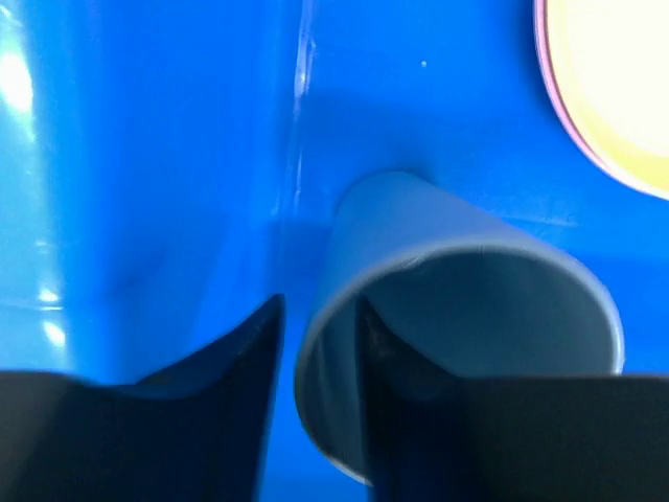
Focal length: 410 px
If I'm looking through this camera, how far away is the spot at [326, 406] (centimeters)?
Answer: Around 12.7 cm.
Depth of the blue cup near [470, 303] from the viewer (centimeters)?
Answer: Around 17.8 cm.
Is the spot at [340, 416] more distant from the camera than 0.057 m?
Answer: Yes.
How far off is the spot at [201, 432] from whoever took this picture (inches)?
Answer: Around 2.7 in.
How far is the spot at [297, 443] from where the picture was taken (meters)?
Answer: Around 0.294 m.
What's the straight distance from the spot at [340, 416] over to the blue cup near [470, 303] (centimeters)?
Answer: Around 8.1 cm.
